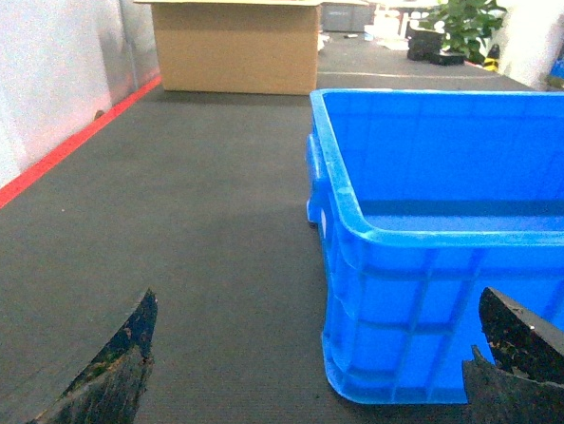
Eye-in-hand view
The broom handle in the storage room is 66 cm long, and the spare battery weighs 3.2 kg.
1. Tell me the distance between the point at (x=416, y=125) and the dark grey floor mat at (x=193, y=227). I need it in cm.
32.4 centimeters.
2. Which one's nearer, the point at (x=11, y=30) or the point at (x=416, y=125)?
The point at (x=416, y=125).
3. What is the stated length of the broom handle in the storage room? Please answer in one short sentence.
The broom handle is 66 cm long.
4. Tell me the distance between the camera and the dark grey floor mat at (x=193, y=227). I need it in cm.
51.7 centimeters.
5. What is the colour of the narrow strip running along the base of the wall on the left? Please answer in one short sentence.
The strip is red.
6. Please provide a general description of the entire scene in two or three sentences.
A large blue plastic container stands on the right side of a dark grey surface, with a brown cardboard box behind it. A red strip and a pale wall run along the left side, and some greenery is visible in the background at the upper right. Two dark gripper fingers extend into view from the lower corners.
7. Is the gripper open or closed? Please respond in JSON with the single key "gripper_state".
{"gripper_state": "open"}
